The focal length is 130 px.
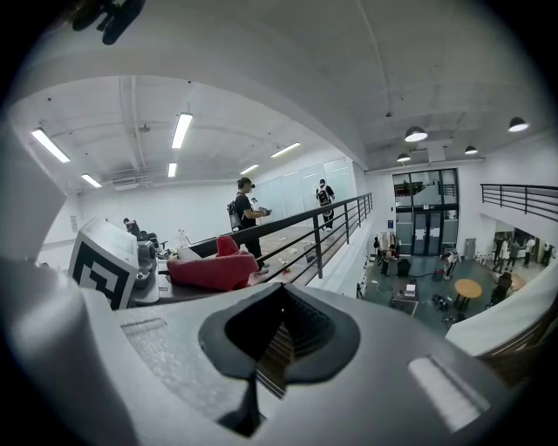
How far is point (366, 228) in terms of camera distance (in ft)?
10.433

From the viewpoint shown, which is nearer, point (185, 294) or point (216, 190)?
point (185, 294)

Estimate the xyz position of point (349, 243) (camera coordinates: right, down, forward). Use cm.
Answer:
(131.3, 49.8, 247.5)

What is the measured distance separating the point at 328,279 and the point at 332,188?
3599mm

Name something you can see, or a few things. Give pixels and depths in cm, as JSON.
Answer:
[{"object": "cloth", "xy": [208, 268], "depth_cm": 14.2}]

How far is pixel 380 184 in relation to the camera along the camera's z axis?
562.3 centimetres

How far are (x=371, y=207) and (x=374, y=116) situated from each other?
4.277 metres

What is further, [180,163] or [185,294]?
[180,163]

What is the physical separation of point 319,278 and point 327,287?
0.712ft

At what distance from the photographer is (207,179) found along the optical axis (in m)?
5.338

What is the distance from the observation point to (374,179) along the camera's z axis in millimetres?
5753

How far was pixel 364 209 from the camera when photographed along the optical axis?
13.927 feet

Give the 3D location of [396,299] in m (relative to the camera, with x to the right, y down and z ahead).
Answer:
(3.159, 2.270, 2.681)

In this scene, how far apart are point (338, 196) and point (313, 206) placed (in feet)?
3.485

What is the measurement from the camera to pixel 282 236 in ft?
14.628

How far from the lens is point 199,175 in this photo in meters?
5.071

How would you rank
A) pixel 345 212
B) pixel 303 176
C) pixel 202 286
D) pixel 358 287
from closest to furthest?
pixel 202 286 < pixel 345 212 < pixel 358 287 < pixel 303 176

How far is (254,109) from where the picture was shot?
2.744 metres
